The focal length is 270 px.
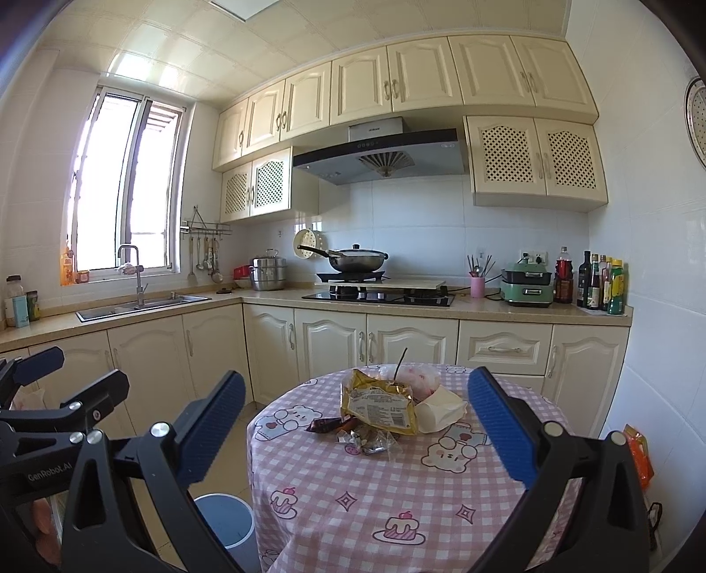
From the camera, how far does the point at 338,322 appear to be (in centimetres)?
129.1

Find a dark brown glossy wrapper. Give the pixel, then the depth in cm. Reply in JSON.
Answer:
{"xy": [327, 425], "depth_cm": 42.1}

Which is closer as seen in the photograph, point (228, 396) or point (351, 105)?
point (228, 396)

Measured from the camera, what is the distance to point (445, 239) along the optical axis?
5.168ft

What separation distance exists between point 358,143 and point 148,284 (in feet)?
5.210

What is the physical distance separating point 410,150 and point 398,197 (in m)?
0.490

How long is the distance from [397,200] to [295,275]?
0.954m

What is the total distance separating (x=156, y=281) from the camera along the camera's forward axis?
1.503m

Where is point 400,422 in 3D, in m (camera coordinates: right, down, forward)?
(0.069, 0.196, 0.385)

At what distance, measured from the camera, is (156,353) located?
3.378ft

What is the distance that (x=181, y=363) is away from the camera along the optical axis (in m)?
1.161

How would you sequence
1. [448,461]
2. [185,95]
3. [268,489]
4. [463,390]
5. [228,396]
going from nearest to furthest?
1. [228,396]
2. [268,489]
3. [448,461]
4. [463,390]
5. [185,95]

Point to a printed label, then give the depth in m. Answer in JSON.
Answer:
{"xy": [380, 405], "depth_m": 0.402}

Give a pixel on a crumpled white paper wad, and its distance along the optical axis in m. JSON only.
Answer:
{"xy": [440, 408], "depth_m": 0.404}

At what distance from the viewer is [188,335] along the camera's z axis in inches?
47.56

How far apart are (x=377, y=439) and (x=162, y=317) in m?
1.192

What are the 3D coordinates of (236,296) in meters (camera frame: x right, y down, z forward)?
(-0.731, 0.007, 1.555)

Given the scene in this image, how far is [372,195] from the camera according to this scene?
1751 millimetres

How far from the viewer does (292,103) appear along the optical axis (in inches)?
56.37

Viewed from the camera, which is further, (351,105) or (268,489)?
(351,105)

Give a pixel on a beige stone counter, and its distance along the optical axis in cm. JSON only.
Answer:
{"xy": [485, 308], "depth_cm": 107.1}
